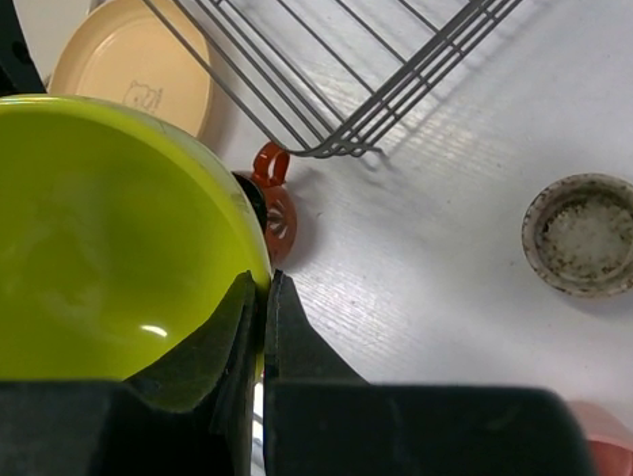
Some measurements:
Of the spot at (458, 380) and the spot at (16, 304), the camera is closer to the spot at (16, 304).
The spot at (289, 267) has a depth from the camera of 432 mm.
The depth of the spot at (479, 284) is 376 mm.
Looking at the spot at (489, 427) and the spot at (149, 3), the one further back is the spot at (149, 3).
The distance from the camera to the spot at (307, 132) comes out to 433 mm.
